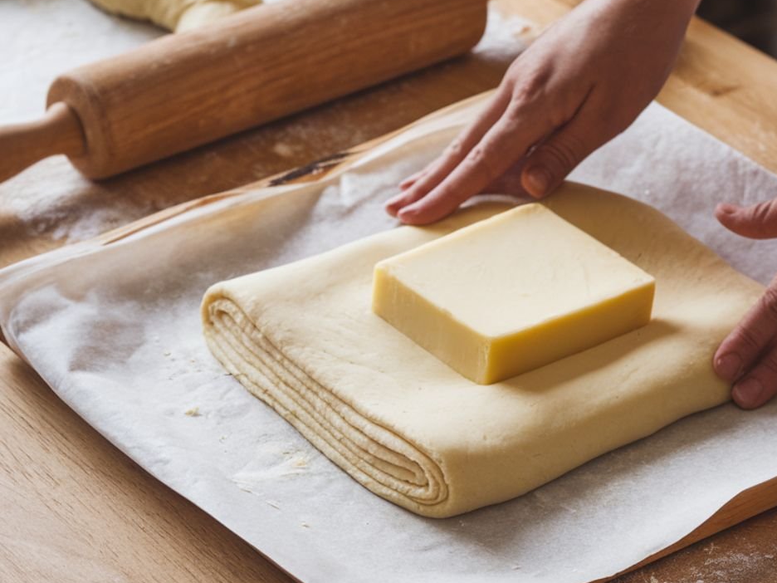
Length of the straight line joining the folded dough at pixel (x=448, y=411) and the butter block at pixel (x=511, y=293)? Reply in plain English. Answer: About 7.4 centimetres.
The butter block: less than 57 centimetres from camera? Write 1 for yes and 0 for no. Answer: 0
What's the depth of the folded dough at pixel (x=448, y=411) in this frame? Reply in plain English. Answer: Estimated at 102.4 centimetres.
